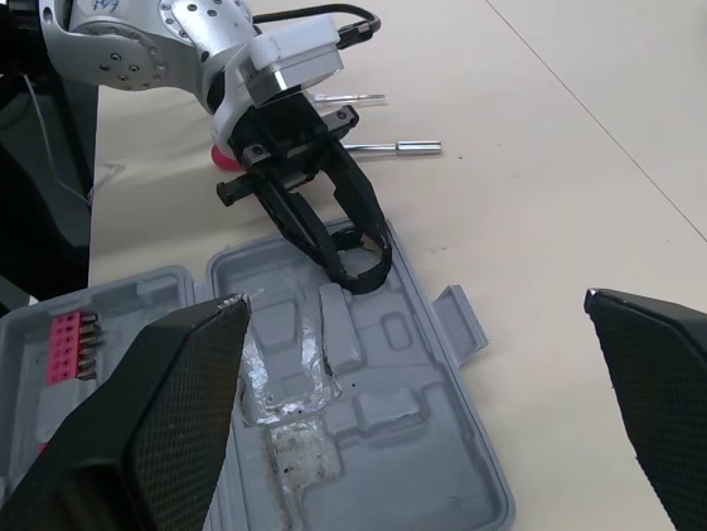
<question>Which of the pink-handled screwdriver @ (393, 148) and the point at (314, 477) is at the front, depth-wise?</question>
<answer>the point at (314, 477)</answer>
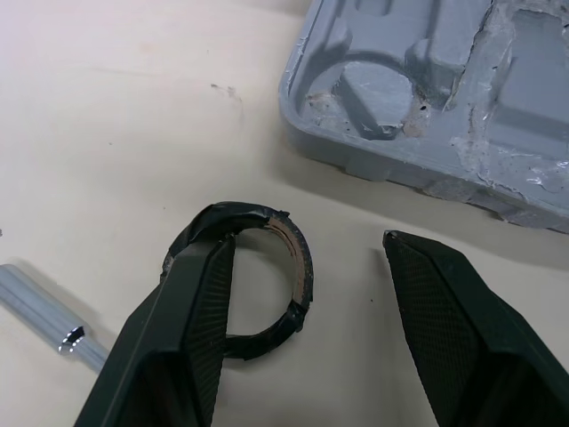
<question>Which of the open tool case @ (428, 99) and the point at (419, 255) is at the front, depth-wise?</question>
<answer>the point at (419, 255)</answer>
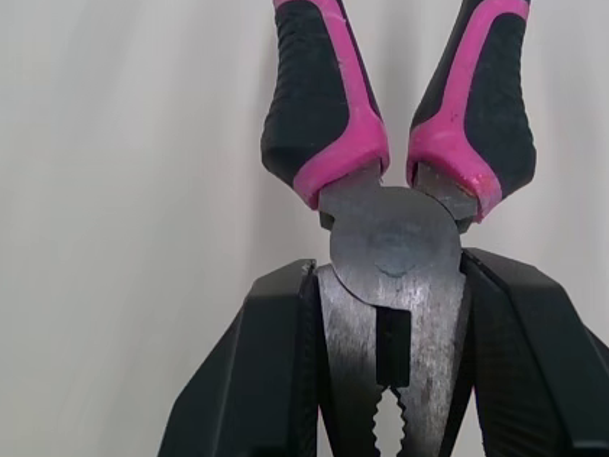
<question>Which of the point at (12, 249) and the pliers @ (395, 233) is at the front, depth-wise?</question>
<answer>the pliers @ (395, 233)</answer>
